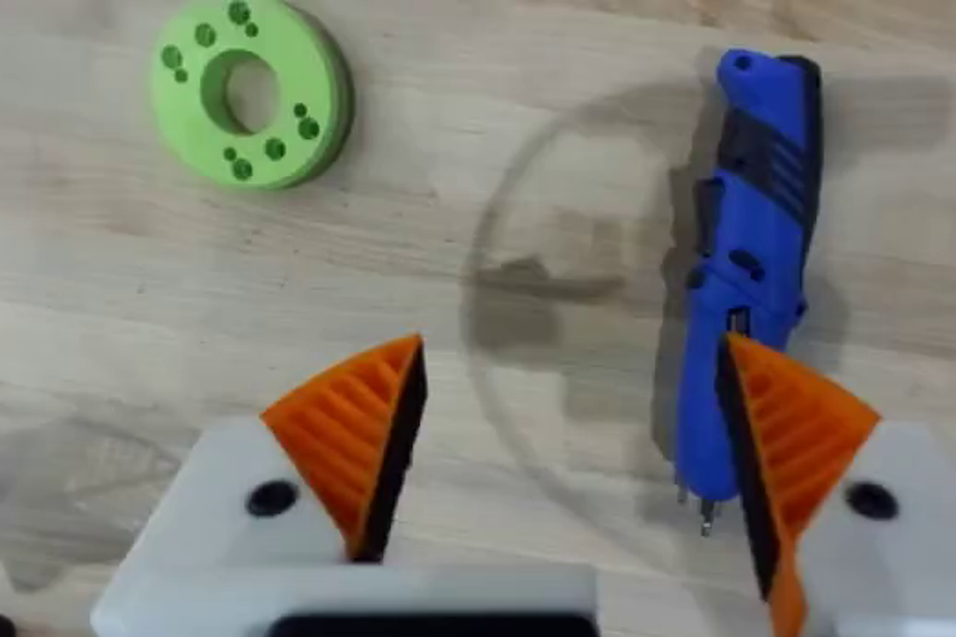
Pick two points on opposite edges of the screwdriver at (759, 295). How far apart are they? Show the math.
True size ≈ 5.3 cm
Edge pixels: (686, 287), (805, 301)
Size in the image = sqrt((805 - 686)^2 + (301 - 287)^2) = 120 px
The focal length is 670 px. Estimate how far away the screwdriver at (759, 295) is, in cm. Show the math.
Distance = focal length * true size / size in the image = 670 * 5.3 / 120 = 29.6 cm
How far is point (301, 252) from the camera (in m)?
0.343
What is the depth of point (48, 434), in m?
0.375
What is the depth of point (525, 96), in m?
0.321
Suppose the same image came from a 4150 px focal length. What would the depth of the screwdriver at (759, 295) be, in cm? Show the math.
Distance = focal length * true size / size in the image = 4150 * 5.3 / 120 = 183.3 cm
